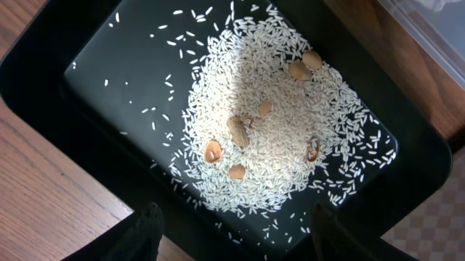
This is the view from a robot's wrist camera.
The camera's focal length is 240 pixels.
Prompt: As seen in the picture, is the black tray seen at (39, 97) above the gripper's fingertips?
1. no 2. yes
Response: 2.

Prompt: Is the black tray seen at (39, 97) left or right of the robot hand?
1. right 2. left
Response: 2.

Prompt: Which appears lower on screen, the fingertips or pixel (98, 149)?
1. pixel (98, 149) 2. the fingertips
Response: 2.

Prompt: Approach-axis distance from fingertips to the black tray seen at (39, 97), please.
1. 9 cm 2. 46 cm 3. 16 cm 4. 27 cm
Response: 1.

